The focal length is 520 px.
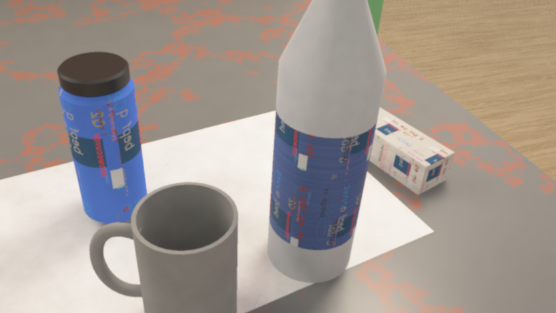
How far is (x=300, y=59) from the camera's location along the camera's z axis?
0.340 meters

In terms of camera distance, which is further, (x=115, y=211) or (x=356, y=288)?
(x=115, y=211)

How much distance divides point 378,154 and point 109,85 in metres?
0.303

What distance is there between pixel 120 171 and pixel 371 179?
10.44 inches

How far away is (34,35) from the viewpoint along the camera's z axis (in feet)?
2.680

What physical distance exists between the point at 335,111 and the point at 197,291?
0.150 metres

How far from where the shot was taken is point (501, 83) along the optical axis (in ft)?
8.070

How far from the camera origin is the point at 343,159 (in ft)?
1.210

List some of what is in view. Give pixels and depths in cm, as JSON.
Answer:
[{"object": "mug", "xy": [179, 273], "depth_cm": 32.9}, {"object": "jar", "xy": [103, 133], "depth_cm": 42.3}]

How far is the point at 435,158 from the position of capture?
0.539 metres

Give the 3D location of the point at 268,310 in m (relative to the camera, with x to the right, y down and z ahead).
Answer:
(-0.008, 0.125, 0.420)

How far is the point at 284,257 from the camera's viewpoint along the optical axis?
438mm

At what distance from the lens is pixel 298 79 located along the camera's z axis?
0.342 meters

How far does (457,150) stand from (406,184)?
10.7 cm

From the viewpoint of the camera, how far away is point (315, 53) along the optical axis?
0.333 metres

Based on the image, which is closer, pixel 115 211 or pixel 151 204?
pixel 151 204

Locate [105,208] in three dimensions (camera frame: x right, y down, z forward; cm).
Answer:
(-15.7, 4.7, 46.9)
